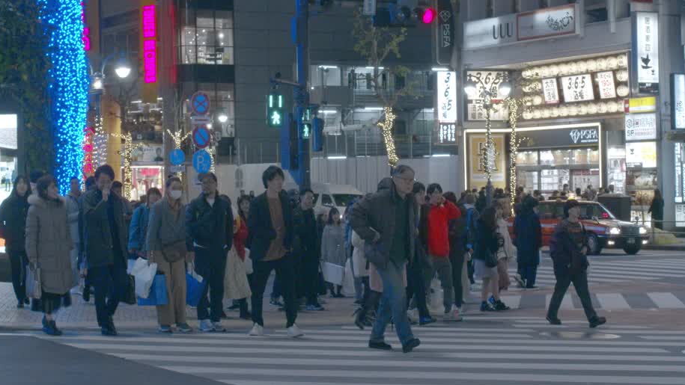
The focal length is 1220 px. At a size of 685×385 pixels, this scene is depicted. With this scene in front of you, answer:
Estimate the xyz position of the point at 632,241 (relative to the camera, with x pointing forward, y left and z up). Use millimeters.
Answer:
(35387, -8440, -1416)

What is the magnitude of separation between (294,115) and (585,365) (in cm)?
1525

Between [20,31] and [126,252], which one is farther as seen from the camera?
[20,31]

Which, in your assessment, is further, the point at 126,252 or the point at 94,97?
the point at 94,97

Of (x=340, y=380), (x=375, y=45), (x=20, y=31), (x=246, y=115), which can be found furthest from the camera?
(x=246, y=115)

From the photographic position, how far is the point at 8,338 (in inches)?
542

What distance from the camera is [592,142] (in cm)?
5010

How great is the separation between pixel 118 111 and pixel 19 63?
179 feet

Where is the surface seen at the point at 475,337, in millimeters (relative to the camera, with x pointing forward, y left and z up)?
(14849, -1619, -1774)

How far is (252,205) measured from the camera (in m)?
13.8

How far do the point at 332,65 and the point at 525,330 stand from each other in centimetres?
6057

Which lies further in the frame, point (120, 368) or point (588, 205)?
point (588, 205)

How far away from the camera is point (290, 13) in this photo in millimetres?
74090

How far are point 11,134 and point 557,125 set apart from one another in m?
33.2

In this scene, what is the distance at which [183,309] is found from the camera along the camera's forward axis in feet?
49.4

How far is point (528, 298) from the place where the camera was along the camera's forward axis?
70.8 feet

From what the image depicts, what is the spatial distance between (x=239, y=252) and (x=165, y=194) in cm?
242

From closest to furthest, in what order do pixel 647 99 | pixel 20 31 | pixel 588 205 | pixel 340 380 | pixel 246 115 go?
1. pixel 340 380
2. pixel 20 31
3. pixel 588 205
4. pixel 647 99
5. pixel 246 115

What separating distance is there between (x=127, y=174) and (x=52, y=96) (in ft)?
126

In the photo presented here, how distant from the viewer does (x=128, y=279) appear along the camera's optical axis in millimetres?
14726

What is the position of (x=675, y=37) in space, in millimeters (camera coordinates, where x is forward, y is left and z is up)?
(46544, -12726, 5948)

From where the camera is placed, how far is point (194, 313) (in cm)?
1791

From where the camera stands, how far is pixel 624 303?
2032 centimetres
